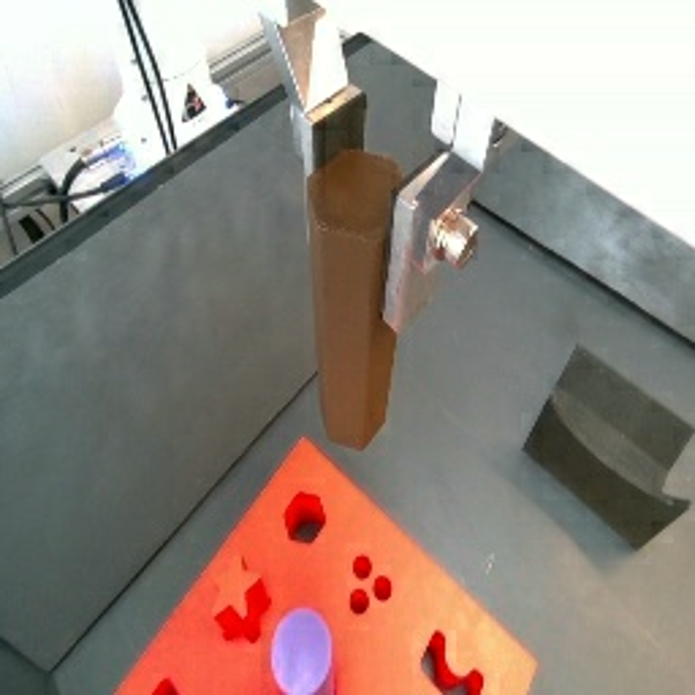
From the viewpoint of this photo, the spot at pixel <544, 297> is 54.2 cm away.
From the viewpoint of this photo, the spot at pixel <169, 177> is 40.1 cm away.
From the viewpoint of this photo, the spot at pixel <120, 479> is 37.5 cm away.
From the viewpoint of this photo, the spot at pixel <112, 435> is 37.2 cm away.
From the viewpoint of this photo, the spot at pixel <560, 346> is 50.5 cm away.
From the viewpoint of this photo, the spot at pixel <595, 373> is 45.1 cm away.
